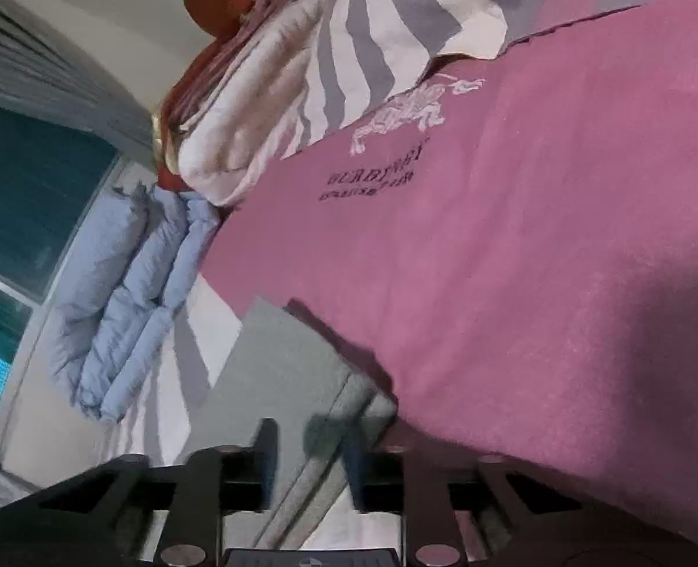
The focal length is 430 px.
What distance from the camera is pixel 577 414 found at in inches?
3.89

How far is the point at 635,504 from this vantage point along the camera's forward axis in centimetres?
7.4

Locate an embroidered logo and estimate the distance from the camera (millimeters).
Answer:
(419, 109), 300 millimeters

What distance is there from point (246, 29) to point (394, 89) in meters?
0.584

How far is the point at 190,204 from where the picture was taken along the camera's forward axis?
83.5 cm

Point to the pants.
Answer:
[300, 367]

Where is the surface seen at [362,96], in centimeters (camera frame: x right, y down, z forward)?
(1.8, -20.1, 43.3)

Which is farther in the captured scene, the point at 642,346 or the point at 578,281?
the point at 578,281

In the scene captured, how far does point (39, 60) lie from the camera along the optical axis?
1260 mm

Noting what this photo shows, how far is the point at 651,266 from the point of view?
3.97 inches

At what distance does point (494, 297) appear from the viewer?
5.87 inches

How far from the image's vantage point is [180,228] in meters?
0.830

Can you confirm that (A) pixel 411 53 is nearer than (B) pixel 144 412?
Yes

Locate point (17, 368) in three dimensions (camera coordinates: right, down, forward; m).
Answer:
(-1.417, 0.329, 1.432)

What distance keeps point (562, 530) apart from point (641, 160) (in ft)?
0.396

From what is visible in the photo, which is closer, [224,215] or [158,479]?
[158,479]

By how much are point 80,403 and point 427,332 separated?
2.952ft

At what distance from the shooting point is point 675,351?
8.4 centimetres

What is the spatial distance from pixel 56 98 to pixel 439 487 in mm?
1871
